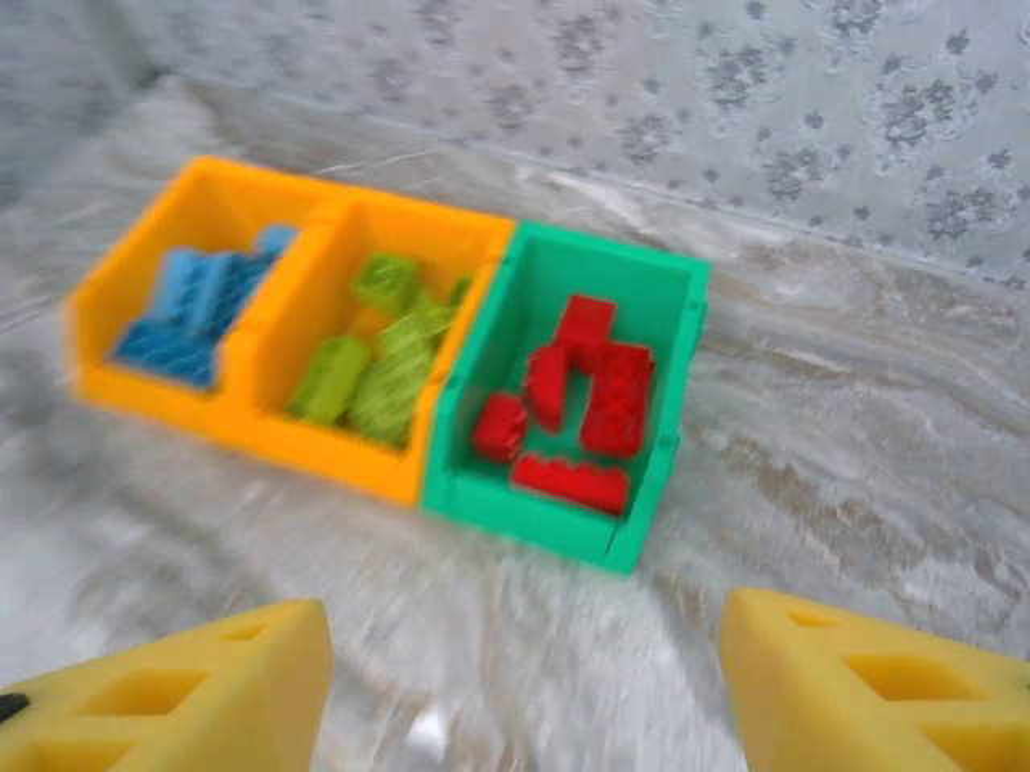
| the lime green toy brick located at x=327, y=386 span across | 33 millimeters |
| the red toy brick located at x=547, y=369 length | 50 millimeters |
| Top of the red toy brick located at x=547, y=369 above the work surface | 36 millimeters |
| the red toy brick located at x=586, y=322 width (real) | 32 millimeters |
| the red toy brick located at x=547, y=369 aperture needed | 25 millimeters |
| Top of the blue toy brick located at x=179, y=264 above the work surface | 57 millimeters |
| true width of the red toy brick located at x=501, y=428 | 29 millimeters |
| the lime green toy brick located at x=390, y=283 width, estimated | 38 millimeters |
